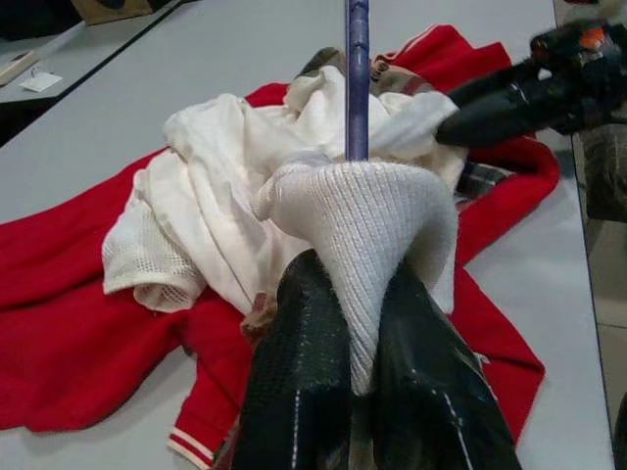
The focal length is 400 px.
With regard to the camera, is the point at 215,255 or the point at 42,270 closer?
the point at 215,255

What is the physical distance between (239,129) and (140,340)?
176 mm

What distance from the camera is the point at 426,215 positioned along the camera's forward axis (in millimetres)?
70

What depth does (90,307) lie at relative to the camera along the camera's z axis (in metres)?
0.278

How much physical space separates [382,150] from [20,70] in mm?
943

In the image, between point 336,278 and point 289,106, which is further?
point 289,106

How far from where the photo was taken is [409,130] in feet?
0.796

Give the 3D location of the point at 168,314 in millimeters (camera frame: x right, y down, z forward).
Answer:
(-93, 47, 250)

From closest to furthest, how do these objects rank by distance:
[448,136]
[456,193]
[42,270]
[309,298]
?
[309,298]
[448,136]
[456,193]
[42,270]

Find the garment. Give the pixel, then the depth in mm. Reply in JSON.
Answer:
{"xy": [362, 215], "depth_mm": 64}

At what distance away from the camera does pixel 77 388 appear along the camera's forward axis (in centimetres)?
24.8

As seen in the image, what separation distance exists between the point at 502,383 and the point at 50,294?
32.2 centimetres

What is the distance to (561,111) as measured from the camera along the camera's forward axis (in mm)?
217

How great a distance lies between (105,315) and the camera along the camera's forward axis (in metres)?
0.266

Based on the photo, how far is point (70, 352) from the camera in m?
0.255

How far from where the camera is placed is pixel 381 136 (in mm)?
243

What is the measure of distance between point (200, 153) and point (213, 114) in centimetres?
4.8

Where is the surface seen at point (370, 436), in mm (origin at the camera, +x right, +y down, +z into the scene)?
(9, 32, 64)
